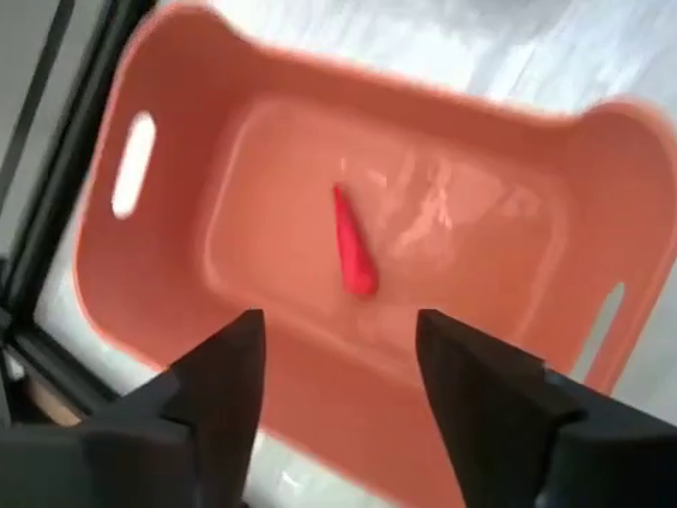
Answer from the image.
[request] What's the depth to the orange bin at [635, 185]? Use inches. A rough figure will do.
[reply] 6
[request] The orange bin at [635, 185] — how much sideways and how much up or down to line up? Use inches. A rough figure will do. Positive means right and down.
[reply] [4, -1]
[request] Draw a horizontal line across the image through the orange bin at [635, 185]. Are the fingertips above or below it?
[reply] below
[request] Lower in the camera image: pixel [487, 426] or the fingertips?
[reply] pixel [487, 426]
